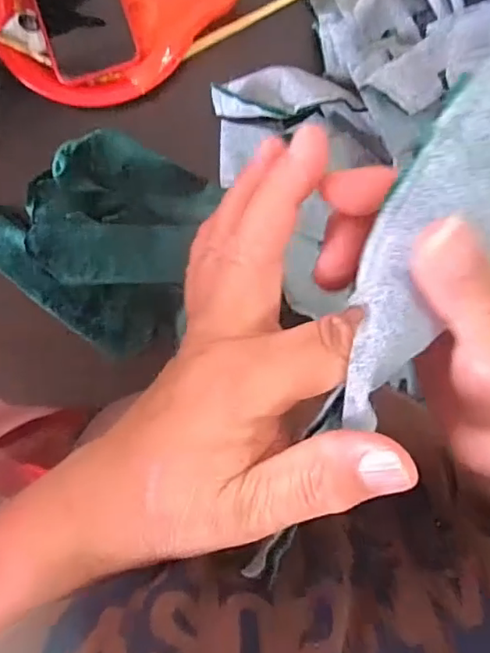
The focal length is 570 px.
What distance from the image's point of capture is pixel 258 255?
188 mm

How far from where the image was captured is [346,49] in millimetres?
413

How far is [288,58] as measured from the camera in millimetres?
435

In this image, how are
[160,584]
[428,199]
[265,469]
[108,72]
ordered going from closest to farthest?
[428,199] → [265,469] → [160,584] → [108,72]

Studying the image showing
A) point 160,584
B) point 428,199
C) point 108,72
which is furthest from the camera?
point 108,72

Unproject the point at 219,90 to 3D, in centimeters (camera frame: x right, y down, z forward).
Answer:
(-2.0, -18.5, 41.8)

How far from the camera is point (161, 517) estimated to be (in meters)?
0.202

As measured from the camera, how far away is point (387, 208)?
0.569 ft

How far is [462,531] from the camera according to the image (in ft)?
0.734

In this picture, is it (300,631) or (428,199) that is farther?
(300,631)

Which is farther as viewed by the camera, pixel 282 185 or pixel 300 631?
pixel 300 631

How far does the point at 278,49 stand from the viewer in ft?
1.426

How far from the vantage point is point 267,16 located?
431mm

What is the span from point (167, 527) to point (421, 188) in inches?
5.46

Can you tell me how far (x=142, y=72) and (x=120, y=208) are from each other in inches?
4.40

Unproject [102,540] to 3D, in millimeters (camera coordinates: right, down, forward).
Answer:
(-50, 73, 214)

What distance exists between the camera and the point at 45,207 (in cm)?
41.6

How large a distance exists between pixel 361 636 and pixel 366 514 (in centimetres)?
5.0

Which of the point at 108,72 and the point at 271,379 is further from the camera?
the point at 108,72

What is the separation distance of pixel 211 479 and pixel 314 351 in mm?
54

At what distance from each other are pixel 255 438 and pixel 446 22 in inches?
13.25

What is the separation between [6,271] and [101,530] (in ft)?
0.966

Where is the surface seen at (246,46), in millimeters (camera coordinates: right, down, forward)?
(1, -231, 435)
